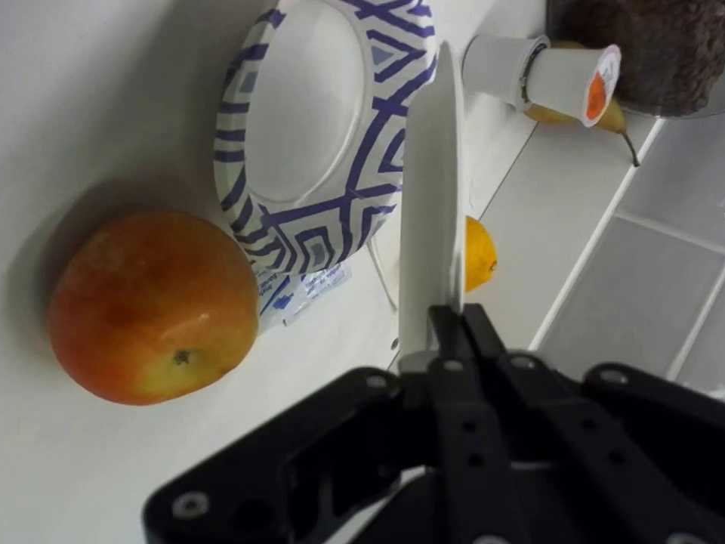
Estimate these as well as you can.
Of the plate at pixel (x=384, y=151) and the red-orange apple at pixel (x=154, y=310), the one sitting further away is the plate.
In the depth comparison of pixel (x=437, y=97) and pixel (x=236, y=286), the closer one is pixel (x=437, y=97).
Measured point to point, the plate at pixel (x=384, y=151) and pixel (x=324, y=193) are 4.7 centimeters apart.
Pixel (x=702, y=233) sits 49.0 centimeters from the camera.
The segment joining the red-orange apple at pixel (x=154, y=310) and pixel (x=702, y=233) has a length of 47.7 centimeters.
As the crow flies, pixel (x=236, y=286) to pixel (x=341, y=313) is 19.1 centimeters.
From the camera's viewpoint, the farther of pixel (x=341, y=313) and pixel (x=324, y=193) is pixel (x=341, y=313).
